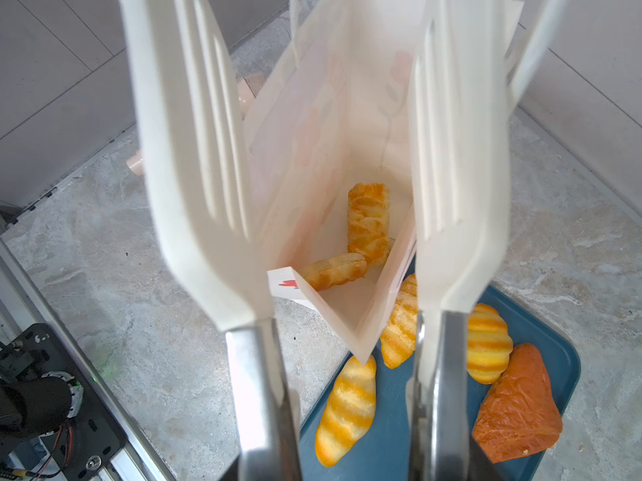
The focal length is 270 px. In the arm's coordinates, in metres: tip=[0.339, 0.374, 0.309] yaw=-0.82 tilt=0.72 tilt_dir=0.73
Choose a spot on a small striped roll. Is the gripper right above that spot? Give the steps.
Small striped roll: at (491, 344)
Where the gripper would land: (349, 353)
Gap right in the image ≈ 0.172 m
Gap up in the image ≈ 0.011 m
Image right, in the arm's axes = (cos(yaw), sin(yaw)) = (cos(-0.82), sin(-0.82)) = (0.682, -0.731)
Image up, in the arm's axes = (-sin(yaw), cos(yaw)) = (0.731, 0.682)
Move = gap right × image right + gap up × image up = 0.172 × (0.682, -0.731) + 0.011 × (0.731, 0.682) = (0.125, -0.118) m
New position = tip + move = (0.339, 0.374) + (0.125, -0.118) = (0.464, 0.256) m
Length of the move = √(0.125² + (-0.118)²) = 0.172 m
Lined up (within 0.02 m)? 0.172 ≥ 0.02, so no
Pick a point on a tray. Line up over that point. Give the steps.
Tray: at (376, 459)
Where the gripper would land: (349, 353)
Gap right in the image ≈ 0.035 m
Gap up in the image ≈ -0.123 m
Image right, in the arm's axes = (cos(yaw), sin(yaw)) = (cos(-0.82), sin(-0.82)) = (0.682, -0.731)
Image up, in the arm's axes = (-sin(yaw), cos(yaw)) = (0.731, 0.682)
Move = gap right × image right + gap up × image up = 0.035 × (0.682, -0.731) + (-0.123) × (0.731, 0.682) = (-0.066, -0.109) m
New position = tip + move = (0.339, 0.374) + (-0.066, -0.109) = (0.273, 0.265) m
Length of the move = √((-0.066)² + (-0.109)²) = 0.127 m
Lined up before moving (within 0.02 m)? 0.127 ≥ 0.02, so no
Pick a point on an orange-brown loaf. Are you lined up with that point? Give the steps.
Orange-brown loaf: at (518, 428)
Where the gripper would land: (349, 353)
Gap right in the image ≈ 0.199 m
Gap up in the image ≈ -0.078 m
Image right, in the arm's axes = (cos(yaw), sin(yaw)) = (cos(-0.82), sin(-0.82)) = (0.682, -0.731)
Image up, in the arm's axes = (-sin(yaw), cos(yaw)) = (0.731, 0.682)
Move = gap right × image right + gap up × image up = 0.199 × (0.682, -0.731) + (-0.078) × (0.731, 0.682) = (0.079, -0.199) m
New position = tip + move = (0.339, 0.374) + (0.079, -0.199) = (0.418, 0.175) m
Length of the move = √(0.079² + (-0.199)²) = 0.214 m
Lined up (within 0.02 m)? 0.214 ≥ 0.02, so no
